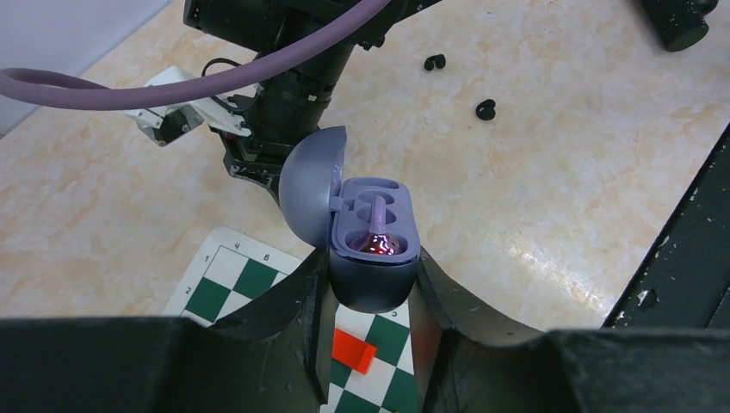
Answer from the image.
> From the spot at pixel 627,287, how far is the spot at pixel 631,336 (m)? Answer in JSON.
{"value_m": 0.399}
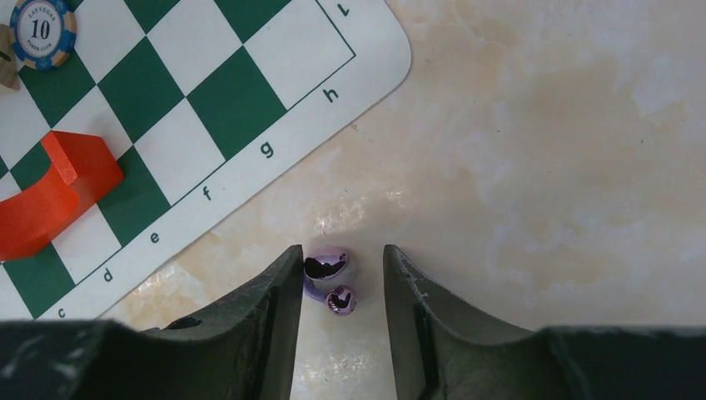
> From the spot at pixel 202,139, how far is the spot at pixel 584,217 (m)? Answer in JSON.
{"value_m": 0.164}
